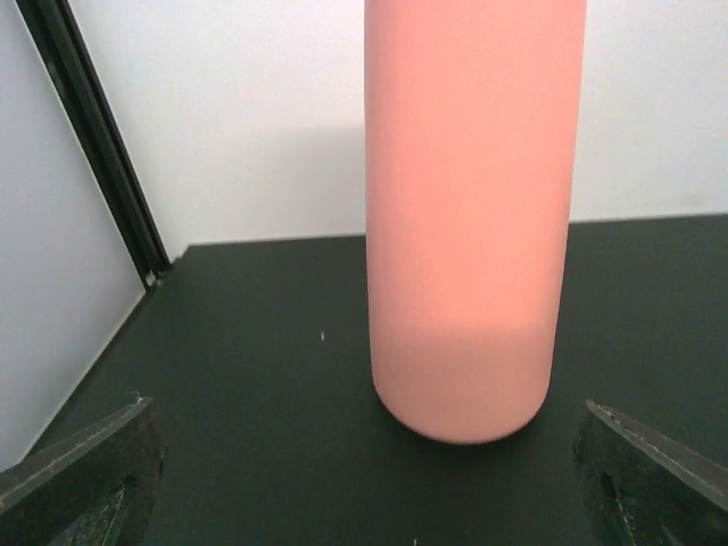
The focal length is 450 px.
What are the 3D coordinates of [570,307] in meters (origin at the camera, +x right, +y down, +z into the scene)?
(0.182, 0.028, 0.392)

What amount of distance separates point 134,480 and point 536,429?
0.268 m

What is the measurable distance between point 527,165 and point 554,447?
0.610 ft

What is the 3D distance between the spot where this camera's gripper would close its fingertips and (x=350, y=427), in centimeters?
22.4

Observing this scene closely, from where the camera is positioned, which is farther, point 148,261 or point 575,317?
point 148,261

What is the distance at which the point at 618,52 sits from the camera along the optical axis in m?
0.420

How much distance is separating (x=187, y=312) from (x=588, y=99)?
45.4 cm

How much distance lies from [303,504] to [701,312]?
0.356m

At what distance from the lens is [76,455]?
69 mm

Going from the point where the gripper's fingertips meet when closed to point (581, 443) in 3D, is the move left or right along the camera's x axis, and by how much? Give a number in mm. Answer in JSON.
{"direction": "right", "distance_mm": 45}

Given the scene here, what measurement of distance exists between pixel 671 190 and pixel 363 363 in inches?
15.95

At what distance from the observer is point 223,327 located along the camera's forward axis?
0.413 m

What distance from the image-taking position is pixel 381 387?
29.5 cm

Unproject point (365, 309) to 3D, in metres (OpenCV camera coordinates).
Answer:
(0.001, 0.031, 0.415)

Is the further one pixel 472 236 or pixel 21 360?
pixel 21 360

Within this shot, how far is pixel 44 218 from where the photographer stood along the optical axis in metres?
0.409

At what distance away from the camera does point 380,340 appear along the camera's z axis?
0.273 m

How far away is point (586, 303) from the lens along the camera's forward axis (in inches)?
15.59

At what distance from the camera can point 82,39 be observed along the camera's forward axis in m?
0.425

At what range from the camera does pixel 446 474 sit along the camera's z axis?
27.2 centimetres

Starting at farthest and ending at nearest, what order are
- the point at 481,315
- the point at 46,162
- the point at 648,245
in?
the point at 648,245
the point at 46,162
the point at 481,315

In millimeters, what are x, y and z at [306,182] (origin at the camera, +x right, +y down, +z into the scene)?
(-66, -106, 506)

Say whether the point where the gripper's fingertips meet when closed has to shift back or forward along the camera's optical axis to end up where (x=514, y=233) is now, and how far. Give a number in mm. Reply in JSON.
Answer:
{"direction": "forward", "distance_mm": 113}

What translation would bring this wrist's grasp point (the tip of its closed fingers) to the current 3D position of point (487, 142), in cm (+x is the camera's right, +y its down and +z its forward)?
(5.1, -8.9, 9.0)

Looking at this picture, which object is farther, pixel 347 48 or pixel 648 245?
pixel 648 245

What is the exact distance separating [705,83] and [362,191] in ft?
1.175

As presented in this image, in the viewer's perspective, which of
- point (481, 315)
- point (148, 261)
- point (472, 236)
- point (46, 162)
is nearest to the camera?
point (472, 236)
